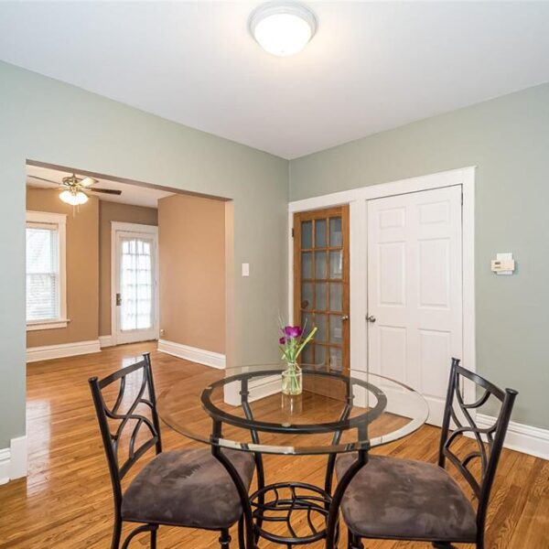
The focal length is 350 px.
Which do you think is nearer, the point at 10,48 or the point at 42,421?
the point at 10,48

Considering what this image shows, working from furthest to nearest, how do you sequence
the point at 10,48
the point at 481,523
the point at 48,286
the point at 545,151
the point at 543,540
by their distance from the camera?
the point at 48,286, the point at 545,151, the point at 10,48, the point at 543,540, the point at 481,523

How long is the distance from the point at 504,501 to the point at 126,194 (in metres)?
6.14

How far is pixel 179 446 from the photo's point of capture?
271 centimetres

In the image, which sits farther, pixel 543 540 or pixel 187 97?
pixel 187 97

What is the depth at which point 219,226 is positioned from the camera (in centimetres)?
506

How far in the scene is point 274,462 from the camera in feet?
8.05

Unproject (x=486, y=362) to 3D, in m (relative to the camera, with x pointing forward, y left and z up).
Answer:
(2.78, -1.66, -0.69)

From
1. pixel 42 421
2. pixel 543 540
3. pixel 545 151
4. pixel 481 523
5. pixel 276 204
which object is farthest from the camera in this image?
pixel 276 204

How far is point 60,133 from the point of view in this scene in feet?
8.18

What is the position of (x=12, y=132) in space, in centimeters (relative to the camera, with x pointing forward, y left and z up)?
(229, 169, 92)

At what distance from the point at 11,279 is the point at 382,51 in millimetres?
2751

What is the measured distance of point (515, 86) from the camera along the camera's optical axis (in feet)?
8.48

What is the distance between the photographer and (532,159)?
2584 mm

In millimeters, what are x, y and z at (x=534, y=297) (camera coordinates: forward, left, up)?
(2564, -1885, -169)

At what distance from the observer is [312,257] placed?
4.03 m

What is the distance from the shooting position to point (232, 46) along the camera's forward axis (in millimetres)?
2119

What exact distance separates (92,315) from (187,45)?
5217 mm

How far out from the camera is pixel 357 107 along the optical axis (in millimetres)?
2902

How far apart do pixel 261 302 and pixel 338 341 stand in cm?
93

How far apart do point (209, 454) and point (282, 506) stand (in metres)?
0.50

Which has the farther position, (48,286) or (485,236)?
(48,286)

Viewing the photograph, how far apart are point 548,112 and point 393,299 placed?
5.93 ft
